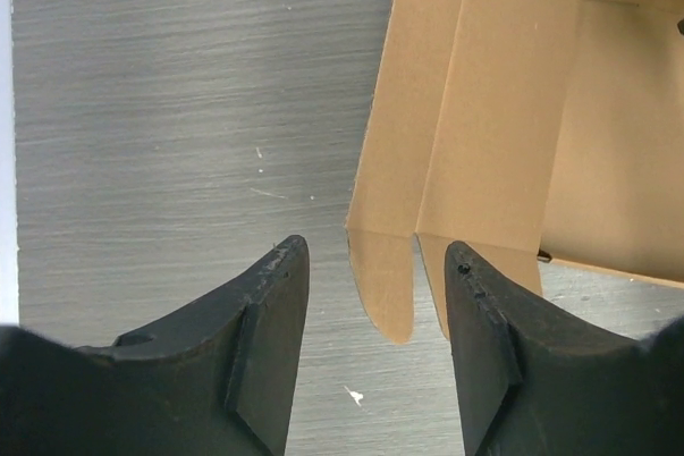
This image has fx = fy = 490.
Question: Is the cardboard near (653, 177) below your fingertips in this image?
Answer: No

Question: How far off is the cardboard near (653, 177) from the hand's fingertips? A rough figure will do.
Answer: Roughly 16 inches

